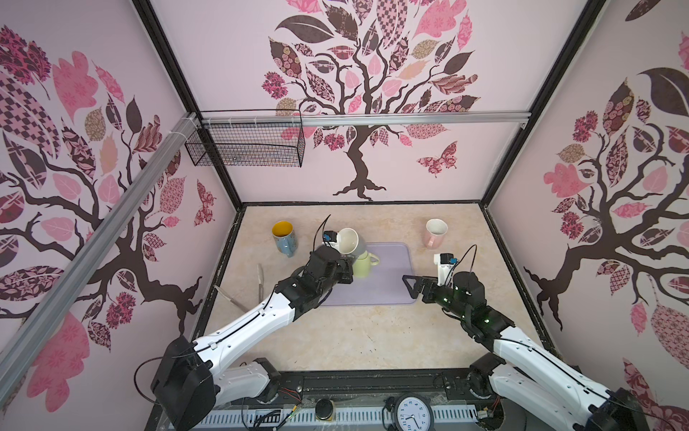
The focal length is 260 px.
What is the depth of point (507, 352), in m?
0.549
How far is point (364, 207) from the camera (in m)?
1.243
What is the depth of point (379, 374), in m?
0.791
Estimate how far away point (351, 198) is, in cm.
125.9
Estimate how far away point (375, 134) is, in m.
1.023
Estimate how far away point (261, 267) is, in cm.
101.8
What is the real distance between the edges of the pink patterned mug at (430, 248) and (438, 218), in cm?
12.8
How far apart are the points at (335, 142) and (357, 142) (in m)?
0.086
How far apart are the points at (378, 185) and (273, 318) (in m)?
0.853
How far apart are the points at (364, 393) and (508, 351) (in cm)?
42.3
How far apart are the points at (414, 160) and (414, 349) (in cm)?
74.1
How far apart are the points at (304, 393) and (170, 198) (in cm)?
72.2
